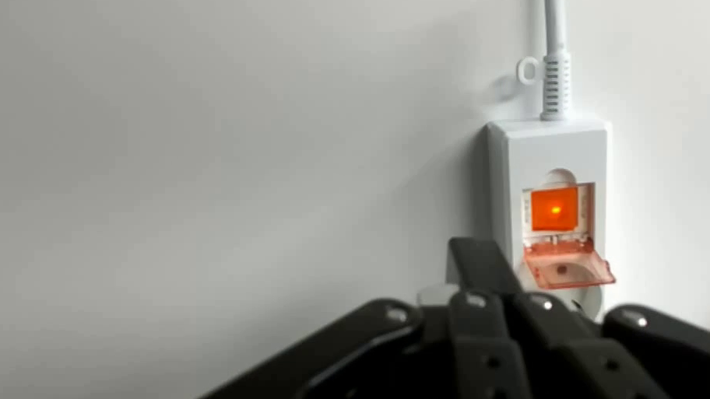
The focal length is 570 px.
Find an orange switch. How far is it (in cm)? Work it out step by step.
Position in the image: (552, 201)
Edge pixels: (531, 208), (578, 208)
Apparent size = 578 - 531 = 47 px
Real size ≈ 2.3 cm
Distance from the camera = focal length * real size / apparent size = 570 * 2.3 / 47 = 27.9 cm
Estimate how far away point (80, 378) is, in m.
0.350
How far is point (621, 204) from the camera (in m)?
0.312
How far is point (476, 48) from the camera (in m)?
0.287
